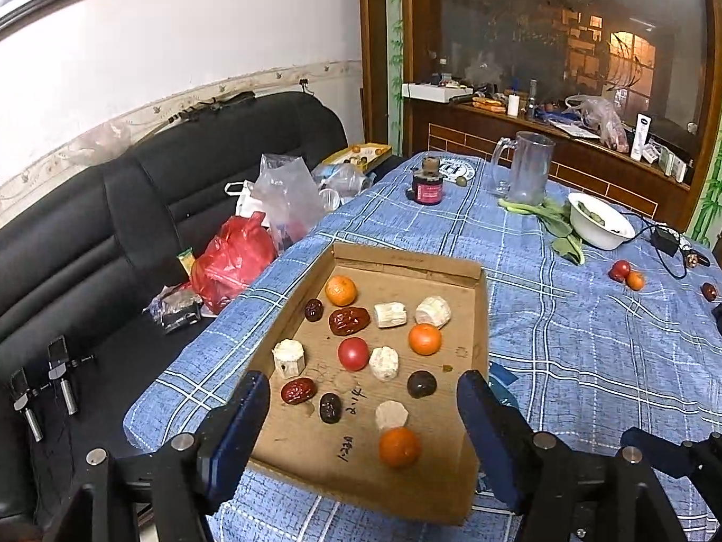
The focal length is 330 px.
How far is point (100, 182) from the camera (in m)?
0.743
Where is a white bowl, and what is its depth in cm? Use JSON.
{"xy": [607, 236], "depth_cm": 44.1}
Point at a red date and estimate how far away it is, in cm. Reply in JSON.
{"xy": [296, 391], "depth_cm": 27.6}
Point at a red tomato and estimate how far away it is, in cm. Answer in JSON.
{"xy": [354, 353], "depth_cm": 30.2}
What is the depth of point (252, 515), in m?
0.203
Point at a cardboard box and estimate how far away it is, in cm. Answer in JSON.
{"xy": [299, 449], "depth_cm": 24.9}
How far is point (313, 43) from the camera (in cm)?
127.8
